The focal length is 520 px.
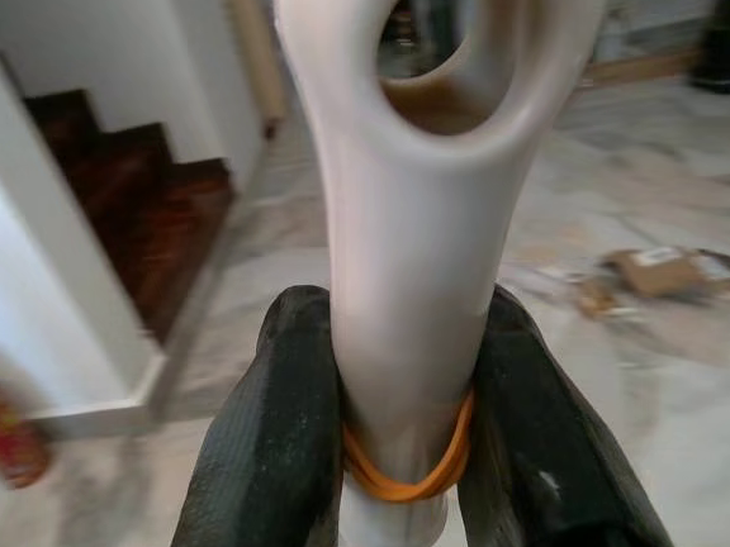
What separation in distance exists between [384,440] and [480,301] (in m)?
0.024

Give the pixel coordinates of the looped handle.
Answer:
(421, 226)

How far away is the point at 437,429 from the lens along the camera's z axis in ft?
0.233

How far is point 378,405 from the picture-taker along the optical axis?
0.228ft

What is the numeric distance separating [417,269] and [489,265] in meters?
0.015

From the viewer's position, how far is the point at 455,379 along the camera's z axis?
0.068 m

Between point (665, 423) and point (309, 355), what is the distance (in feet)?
3.445

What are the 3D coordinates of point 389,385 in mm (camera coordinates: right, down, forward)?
(3, 15, 67)

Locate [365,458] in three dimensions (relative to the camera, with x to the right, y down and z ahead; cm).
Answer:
(0.0, 2.6, 7.3)

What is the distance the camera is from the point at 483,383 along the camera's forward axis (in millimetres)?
68

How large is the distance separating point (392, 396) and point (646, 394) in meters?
1.078

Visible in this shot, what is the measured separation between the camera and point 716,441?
0.890 metres

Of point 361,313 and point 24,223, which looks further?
point 24,223

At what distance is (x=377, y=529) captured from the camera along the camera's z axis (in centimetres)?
9.0

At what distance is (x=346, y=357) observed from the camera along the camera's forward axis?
67 mm

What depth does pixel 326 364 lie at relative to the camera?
0.068 metres
